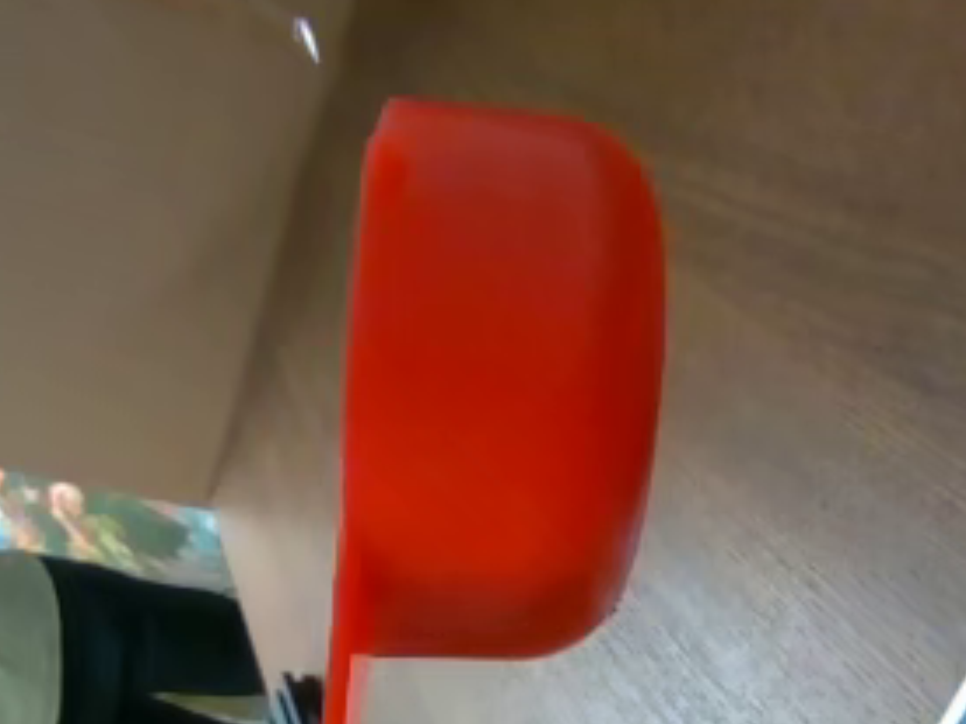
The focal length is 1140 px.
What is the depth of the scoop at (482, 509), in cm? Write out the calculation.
Real size ≈ 2.8 cm
Opposite edges: (341, 499), (642, 521)
Size in pixels = √((642 - 341)² + (521 - 499)²) = 302 px
Distance = focal length · real size / size in pixels = 1140 · 2.8 / 302 = 10.6 cm
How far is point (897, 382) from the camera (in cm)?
30.9
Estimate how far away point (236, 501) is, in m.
0.929
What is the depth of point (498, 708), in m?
0.482
